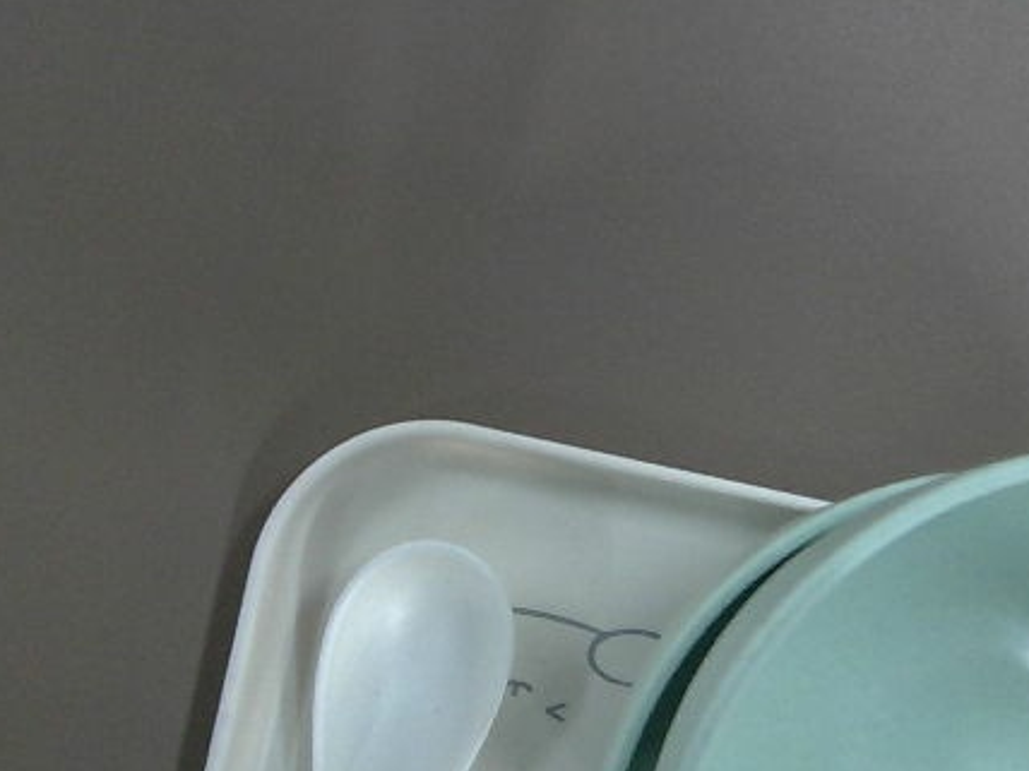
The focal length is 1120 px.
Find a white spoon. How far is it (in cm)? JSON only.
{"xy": [412, 671], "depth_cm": 21.4}
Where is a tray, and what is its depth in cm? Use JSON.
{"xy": [609, 548], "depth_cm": 23.2}
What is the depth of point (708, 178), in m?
0.235
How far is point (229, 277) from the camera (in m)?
0.224
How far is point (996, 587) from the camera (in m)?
0.191
